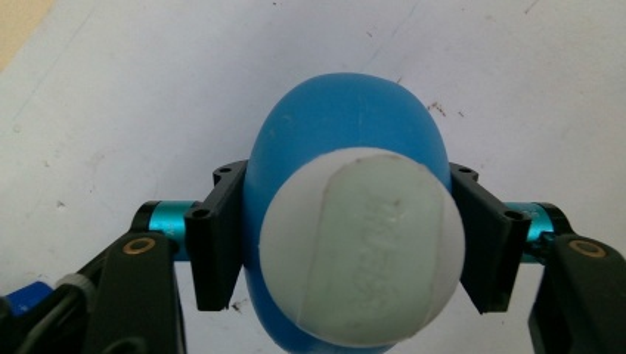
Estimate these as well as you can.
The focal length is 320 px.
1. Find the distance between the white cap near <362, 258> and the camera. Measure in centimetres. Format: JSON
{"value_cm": 6.1}
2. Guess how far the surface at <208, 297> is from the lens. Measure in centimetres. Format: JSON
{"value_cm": 8.2}
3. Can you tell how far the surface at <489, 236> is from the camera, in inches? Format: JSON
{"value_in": 3.3}
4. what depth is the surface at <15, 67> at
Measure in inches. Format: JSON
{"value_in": 9.3}
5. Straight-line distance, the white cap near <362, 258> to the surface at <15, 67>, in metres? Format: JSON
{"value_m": 0.304}
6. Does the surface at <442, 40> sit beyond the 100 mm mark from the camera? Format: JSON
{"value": true}
